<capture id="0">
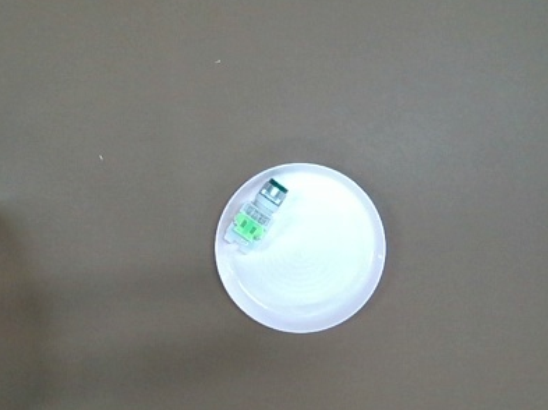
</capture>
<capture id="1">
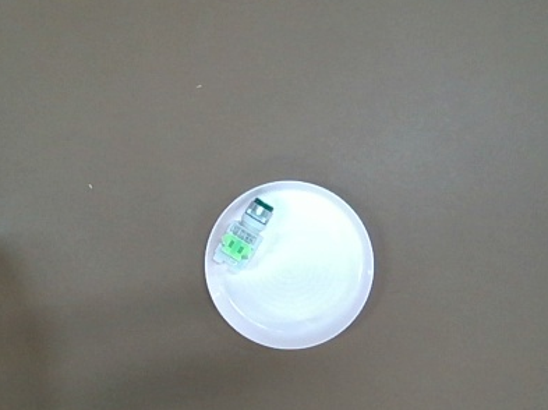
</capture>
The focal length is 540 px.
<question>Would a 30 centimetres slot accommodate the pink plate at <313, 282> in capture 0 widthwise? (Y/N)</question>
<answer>Y.</answer>
